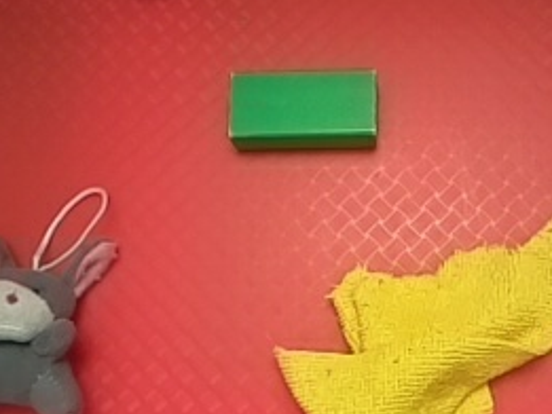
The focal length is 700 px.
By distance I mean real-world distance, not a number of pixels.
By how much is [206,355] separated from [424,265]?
0.329 feet

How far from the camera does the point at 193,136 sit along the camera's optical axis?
32.3 centimetres

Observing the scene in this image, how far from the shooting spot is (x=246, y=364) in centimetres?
29.3

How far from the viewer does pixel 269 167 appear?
1.032 ft

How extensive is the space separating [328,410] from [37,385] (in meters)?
0.119

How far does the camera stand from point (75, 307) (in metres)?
0.309

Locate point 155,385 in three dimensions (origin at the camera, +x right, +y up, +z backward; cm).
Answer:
(-5.2, -7.5, -29.7)

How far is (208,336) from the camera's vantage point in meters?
0.299

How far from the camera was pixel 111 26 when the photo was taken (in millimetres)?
343

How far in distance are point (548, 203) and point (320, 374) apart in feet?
0.403

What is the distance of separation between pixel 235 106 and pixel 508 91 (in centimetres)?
11.9

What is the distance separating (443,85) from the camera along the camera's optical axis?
314 millimetres

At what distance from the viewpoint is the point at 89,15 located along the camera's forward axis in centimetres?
34.6

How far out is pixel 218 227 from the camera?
311 millimetres

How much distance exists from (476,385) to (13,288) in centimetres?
19.6

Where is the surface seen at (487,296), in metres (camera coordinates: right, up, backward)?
(0.085, -0.035, -0.275)

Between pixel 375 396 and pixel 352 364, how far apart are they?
0.052 ft

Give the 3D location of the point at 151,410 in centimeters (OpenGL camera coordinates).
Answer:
(-5.4, -8.5, -29.4)
